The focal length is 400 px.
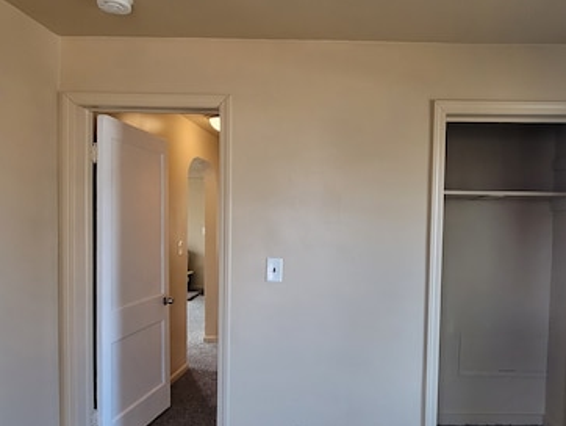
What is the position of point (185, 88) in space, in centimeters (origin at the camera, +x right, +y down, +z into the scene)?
(-47, -64, 224)

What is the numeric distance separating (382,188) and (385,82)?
0.55 meters

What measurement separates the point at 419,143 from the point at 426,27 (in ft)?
1.78

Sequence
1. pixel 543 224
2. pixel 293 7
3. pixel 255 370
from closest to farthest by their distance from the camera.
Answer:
pixel 293 7 → pixel 255 370 → pixel 543 224

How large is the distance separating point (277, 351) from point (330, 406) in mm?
408

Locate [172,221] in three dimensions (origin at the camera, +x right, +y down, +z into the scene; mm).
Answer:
(-878, 83, 3596)

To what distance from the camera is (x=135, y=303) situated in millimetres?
2743

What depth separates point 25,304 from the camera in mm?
2113

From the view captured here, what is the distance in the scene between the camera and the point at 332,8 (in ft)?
5.90

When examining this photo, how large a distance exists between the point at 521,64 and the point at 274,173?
1397 mm

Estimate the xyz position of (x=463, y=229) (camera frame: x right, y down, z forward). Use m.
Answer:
(1.29, 0.12, 2.68)

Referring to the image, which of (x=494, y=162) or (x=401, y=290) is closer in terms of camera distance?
(x=401, y=290)

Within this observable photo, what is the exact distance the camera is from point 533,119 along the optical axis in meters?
1.98

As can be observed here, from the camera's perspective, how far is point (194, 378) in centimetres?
377

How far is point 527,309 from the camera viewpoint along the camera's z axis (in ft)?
8.52

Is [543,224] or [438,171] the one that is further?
[543,224]

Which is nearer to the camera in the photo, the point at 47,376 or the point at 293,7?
the point at 293,7

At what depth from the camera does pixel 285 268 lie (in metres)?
2.14

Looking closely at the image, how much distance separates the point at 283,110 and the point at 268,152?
0.23 meters

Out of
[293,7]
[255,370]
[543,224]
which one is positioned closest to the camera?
[293,7]

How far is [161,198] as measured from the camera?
3048 millimetres

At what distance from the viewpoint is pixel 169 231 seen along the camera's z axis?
3334 millimetres

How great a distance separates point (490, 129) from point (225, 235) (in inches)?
76.3
